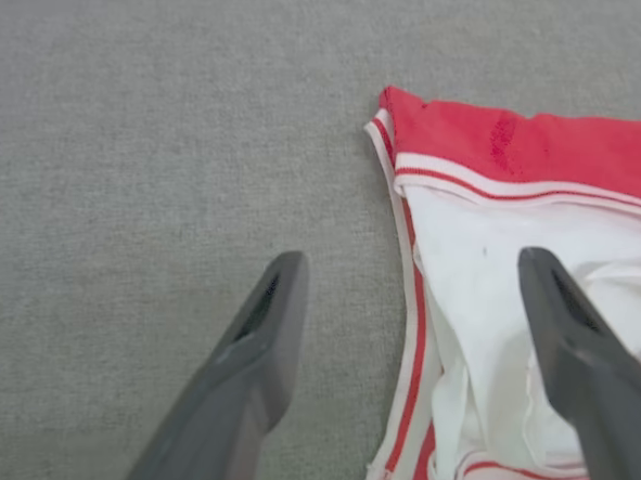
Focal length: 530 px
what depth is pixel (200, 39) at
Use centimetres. Approximately 27.7 centimetres
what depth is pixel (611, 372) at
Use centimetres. Approximately 6.7 centimetres
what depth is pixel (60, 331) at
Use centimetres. Approximately 21.8 centimetres
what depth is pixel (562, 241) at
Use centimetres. Approximately 20.1 centimetres
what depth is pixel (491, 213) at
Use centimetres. Approximately 20.6 centimetres
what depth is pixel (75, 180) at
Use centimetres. Approximately 24.4 centimetres
